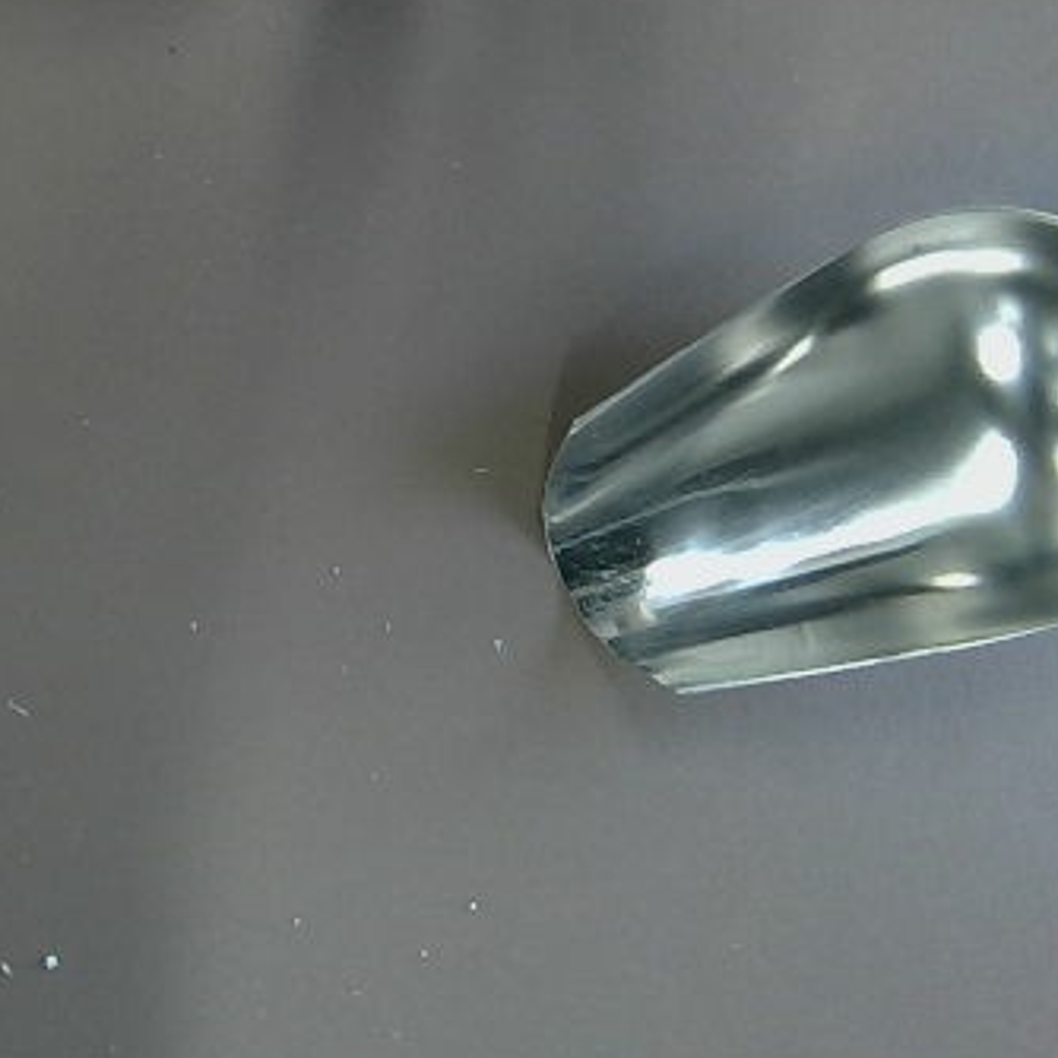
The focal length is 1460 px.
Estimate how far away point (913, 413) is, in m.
0.34
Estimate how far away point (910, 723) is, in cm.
36.1
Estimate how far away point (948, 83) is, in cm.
37.6
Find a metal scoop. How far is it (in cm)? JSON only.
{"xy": [882, 451], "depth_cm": 34.1}
